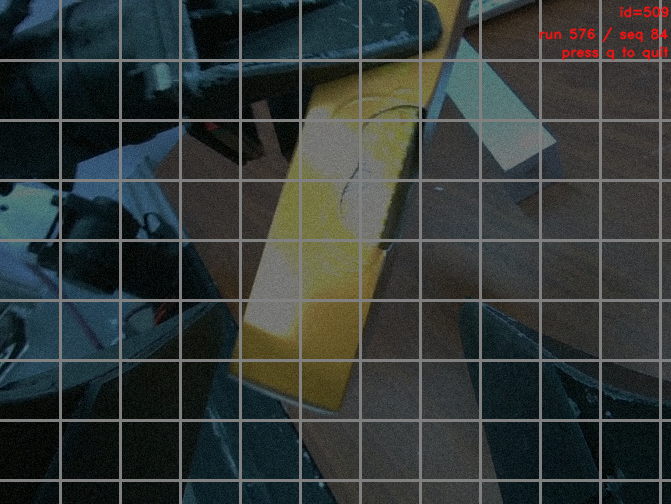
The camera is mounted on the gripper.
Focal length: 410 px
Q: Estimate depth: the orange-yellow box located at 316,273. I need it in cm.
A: Somewhere near 13.4 cm.
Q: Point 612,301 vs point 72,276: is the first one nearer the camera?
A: Yes.
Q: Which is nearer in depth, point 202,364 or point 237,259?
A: It looks like point 202,364 is nearer.
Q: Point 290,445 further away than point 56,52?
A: Yes.
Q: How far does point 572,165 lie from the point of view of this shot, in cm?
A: It's 30.1 cm away.
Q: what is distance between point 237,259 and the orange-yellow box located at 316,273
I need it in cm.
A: Looks like 34.8 cm.
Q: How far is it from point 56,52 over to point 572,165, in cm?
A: 31.5 cm or so.
